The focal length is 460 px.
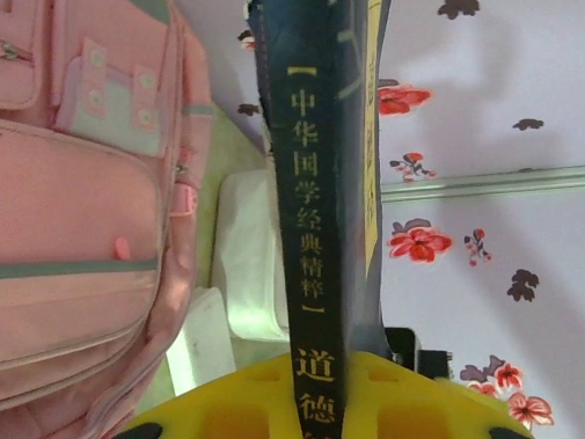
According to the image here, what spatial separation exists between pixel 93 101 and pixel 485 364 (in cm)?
69.2

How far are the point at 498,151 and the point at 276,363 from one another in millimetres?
751

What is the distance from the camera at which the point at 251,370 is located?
83mm

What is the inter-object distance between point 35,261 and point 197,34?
0.338m

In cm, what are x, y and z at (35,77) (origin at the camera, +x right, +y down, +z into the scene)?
(-17.1, -9.5, 30.8)

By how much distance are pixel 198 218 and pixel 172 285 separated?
0.143m

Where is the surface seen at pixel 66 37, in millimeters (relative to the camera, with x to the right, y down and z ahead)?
(-161, -130, 328)

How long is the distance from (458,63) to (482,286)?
0.409m

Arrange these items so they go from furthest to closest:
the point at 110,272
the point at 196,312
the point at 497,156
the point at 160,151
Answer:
the point at 497,156, the point at 196,312, the point at 160,151, the point at 110,272

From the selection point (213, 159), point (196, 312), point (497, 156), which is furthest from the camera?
point (497, 156)

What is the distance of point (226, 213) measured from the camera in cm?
59.8

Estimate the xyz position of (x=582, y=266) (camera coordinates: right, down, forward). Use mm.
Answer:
(479, 79, 724)

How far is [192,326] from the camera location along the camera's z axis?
0.494 m

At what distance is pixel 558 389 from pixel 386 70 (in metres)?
0.552

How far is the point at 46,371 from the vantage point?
0.312m

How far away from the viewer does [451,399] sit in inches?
2.79

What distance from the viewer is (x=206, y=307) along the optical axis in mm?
522

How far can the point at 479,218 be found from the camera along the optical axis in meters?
0.818

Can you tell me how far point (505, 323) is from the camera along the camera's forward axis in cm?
74.5

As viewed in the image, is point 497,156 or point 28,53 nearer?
point 28,53

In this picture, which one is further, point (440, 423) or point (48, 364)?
point (48, 364)

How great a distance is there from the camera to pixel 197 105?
49.2 centimetres

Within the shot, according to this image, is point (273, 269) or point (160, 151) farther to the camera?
point (273, 269)
